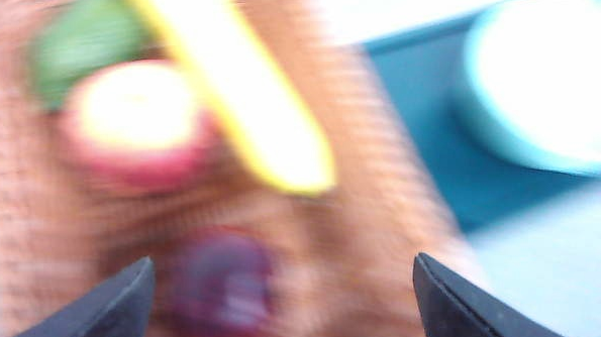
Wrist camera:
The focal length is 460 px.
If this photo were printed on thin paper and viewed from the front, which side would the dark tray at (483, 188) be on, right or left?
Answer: right
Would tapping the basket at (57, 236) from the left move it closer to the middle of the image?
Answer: yes
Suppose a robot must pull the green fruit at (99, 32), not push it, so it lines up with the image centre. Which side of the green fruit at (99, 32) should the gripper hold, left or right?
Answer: right
